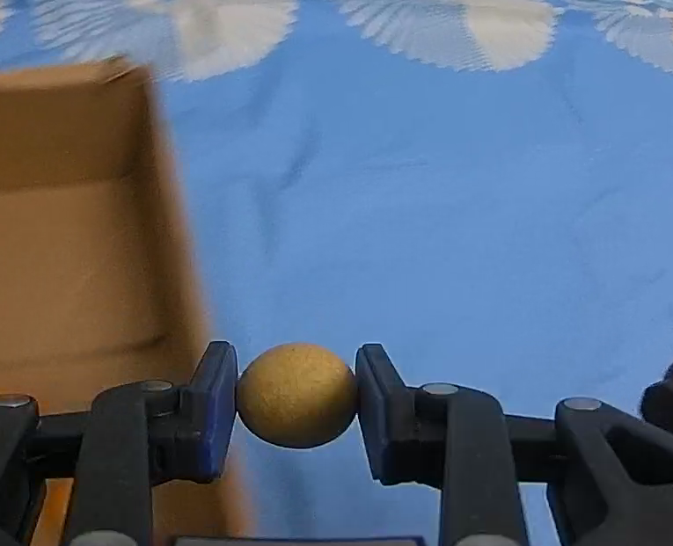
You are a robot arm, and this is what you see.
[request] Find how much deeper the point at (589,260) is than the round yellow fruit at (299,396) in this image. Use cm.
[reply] 36.9 centimetres.
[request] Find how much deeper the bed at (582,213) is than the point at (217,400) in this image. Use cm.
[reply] 41.5 centimetres.
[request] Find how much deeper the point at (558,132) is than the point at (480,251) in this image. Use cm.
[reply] 8.7 centimetres.
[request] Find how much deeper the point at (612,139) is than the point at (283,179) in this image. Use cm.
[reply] 9.1 centimetres.
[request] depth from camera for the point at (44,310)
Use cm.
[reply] 37.4 centimetres.
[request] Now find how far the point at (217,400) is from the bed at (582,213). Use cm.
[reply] 48.2 centimetres.
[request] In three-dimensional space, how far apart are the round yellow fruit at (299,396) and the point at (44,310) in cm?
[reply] 29.3 centimetres.
